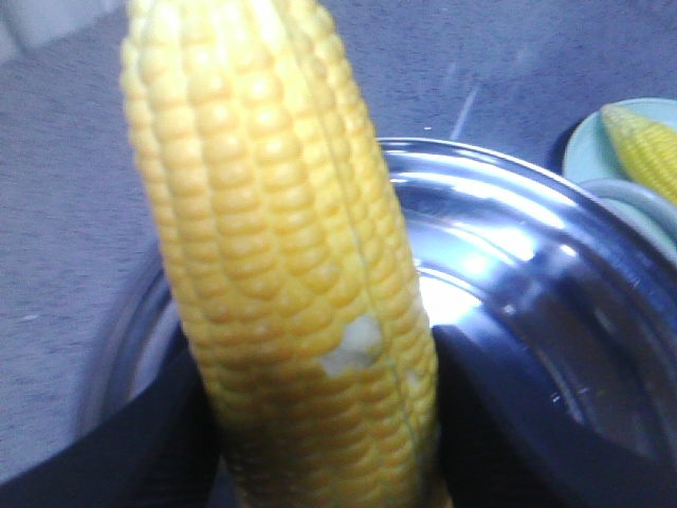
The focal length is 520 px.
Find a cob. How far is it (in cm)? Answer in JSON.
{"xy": [288, 259], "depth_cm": 8.2}
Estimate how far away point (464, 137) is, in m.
0.40
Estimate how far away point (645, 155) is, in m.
0.36
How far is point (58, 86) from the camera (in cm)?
38.5
